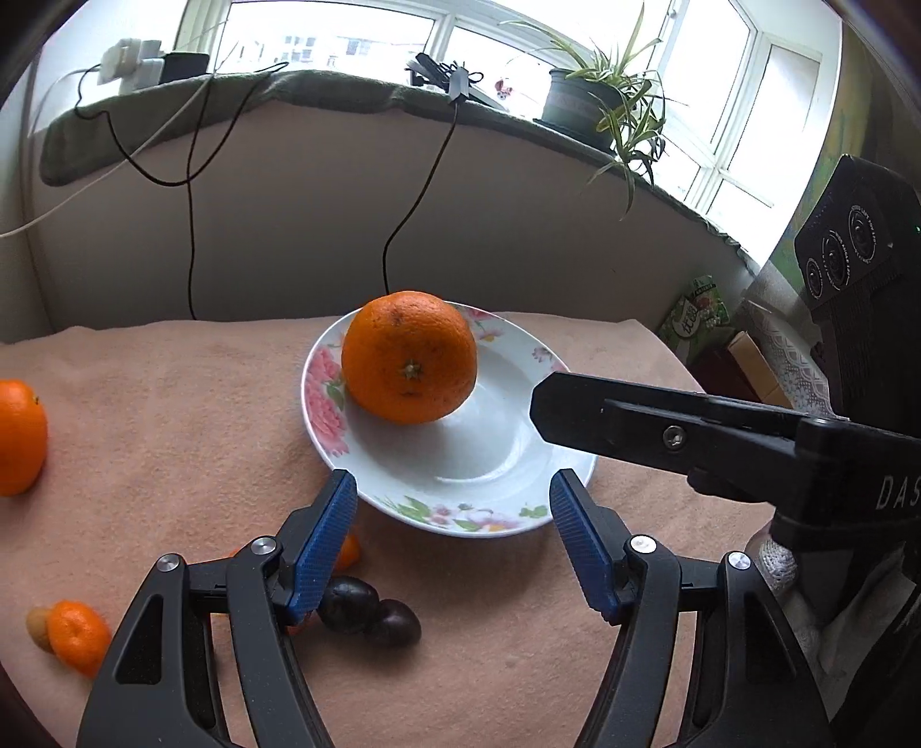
Q: How far is the white floral plate from where the picture was taken in metres? Use a full sentence.
A: In this image, the depth of the white floral plate is roughly 0.203 m.
Q: More than 0.051 m wide: is that true of the large orange? Answer yes or no.
A: yes
Q: In three-dimensional space, how far apart are the white floral plate at (507, 466) and the pink cloth at (172, 415) in metres? Use a full sentence.
A: Going straight from the white floral plate to the pink cloth covers 0.205 m.
